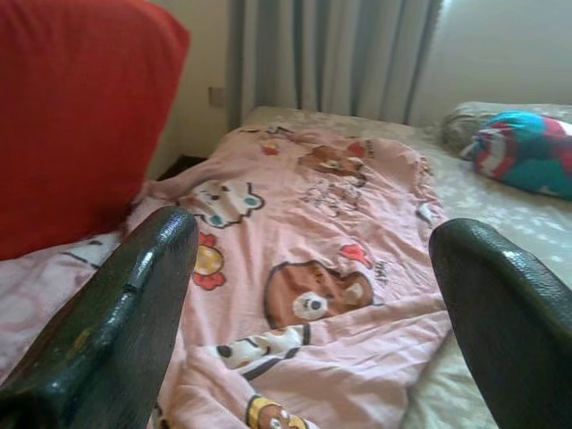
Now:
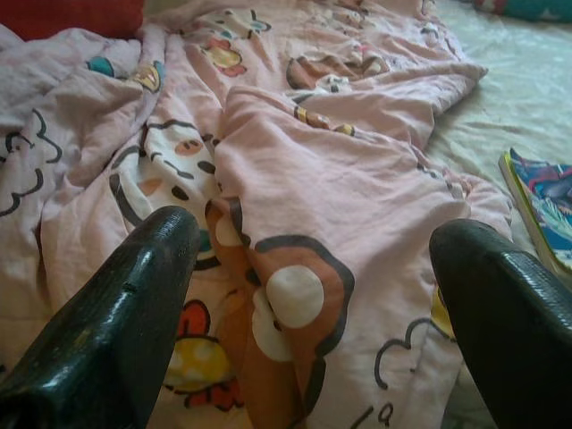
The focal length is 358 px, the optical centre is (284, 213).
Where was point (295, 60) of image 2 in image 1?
[277, 269]
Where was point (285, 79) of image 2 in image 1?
[262, 299]
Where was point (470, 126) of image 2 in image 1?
[452, 379]
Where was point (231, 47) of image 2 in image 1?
[215, 246]
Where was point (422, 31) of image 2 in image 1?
[416, 213]
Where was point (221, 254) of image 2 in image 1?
out of view
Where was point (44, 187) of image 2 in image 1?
out of view
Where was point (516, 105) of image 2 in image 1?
hidden
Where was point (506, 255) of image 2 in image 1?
on the gripper
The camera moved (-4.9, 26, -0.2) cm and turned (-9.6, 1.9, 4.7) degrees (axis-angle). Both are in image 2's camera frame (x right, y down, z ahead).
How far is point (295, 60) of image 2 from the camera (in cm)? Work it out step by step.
In image 1: (277, 269)
Lens distortion: small
Corrected for the turn = (277, 269) rotated by (9.6, -1.9, -4.7) degrees = (267, 210)
Parallax in y = 210 - 60 = 150 px
Pixels from centre = 210 - 213 = -3 px
Depth = (focal length * move down - pixels from centre * move ahead) / parallax = (358 * 26 - (-3) * (-0.2)) / 150 = (9308 - 0.6) / 150 = 9307.4 / 150 = 62.0 cm
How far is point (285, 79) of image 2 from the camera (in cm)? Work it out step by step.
In image 1: (262, 299)
Lens distortion: small
Corrected for the turn = (262, 299) rotated by (9.6, -1.9, -4.7) degrees = (255, 240)
Parallax in y = 240 - 79 = 161 px
Pixels from centre = 240 - 213 = 27 px
Depth = (focal length * move down - pixels from centre * move ahead) / parallax = (358 * 26 - 27 * (-0.2)) / 161 = (9308 - (-5.4)) / 161 = 9313.4 / 161 = 57.8 cm
